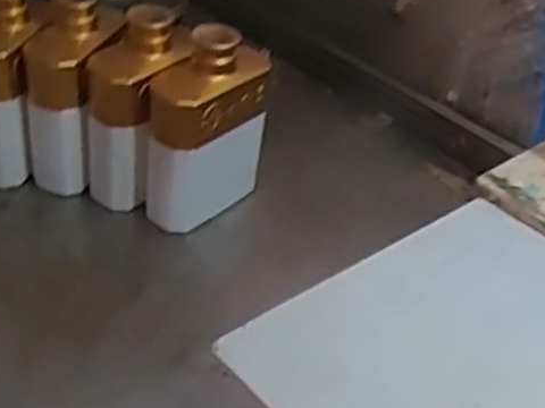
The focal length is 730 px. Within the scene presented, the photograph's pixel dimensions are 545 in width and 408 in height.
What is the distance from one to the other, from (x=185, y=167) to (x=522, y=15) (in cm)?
33.7

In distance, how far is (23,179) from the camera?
0.64m

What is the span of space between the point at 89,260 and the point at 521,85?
433mm

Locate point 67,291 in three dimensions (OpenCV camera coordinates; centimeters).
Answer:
(-16.4, 7.0, 57.6)

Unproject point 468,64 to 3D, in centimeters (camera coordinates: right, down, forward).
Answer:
(19.2, -13.8, 73.9)

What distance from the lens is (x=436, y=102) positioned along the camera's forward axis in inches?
30.77

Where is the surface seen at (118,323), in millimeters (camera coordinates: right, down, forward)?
(-119, 93, 556)

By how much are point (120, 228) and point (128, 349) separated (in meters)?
0.13

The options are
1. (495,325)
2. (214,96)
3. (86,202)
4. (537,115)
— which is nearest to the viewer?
(495,325)

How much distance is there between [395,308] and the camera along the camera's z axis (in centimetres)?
43.3

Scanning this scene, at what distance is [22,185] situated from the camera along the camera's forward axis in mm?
640

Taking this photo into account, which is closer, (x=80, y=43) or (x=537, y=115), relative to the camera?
(x=80, y=43)

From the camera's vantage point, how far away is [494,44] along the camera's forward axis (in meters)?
0.71

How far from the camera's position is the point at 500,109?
2.431ft

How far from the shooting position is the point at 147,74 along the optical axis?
0.58 m

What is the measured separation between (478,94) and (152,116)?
1.159 ft

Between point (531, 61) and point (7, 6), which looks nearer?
point (7, 6)

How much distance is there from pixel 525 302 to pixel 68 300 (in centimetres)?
33.6

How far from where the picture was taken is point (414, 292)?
0.44 metres

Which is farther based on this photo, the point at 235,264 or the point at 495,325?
the point at 235,264

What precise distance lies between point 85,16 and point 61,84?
5.7 cm

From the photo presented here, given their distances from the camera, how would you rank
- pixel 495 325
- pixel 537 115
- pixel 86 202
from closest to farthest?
pixel 495 325 < pixel 86 202 < pixel 537 115

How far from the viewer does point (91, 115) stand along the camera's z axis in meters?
0.58
